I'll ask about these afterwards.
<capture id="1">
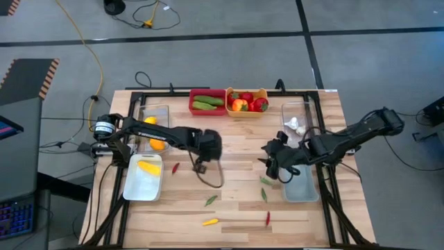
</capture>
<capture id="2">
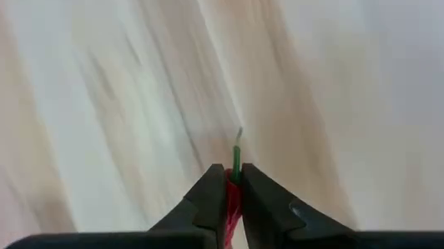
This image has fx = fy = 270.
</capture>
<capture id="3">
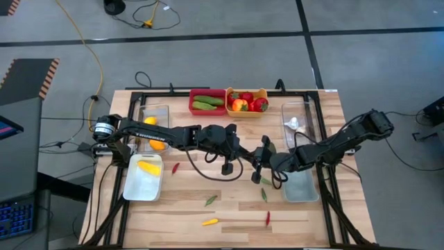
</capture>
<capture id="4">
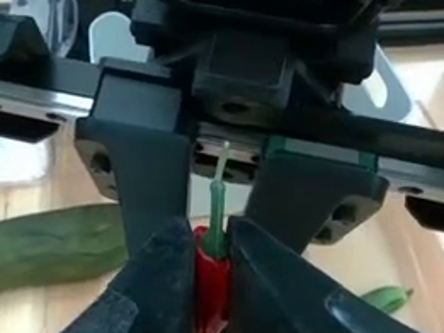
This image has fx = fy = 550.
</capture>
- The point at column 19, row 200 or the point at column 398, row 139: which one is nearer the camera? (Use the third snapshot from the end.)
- the point at column 398, row 139
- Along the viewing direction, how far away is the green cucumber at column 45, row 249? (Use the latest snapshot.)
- approximately 12.5 inches
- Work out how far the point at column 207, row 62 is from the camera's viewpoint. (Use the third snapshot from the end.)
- approximately 6.4 inches
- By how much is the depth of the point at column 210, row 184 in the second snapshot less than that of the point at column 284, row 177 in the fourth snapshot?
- 1.8 inches
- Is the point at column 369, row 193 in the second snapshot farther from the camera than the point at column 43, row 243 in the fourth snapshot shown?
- no
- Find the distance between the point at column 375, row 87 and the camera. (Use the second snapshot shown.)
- approximately 5.9 inches
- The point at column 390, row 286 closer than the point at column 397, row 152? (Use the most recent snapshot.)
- no
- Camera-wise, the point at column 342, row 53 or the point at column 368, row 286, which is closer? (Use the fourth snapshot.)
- the point at column 342, row 53
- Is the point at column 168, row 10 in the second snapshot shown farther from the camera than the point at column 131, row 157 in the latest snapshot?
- yes
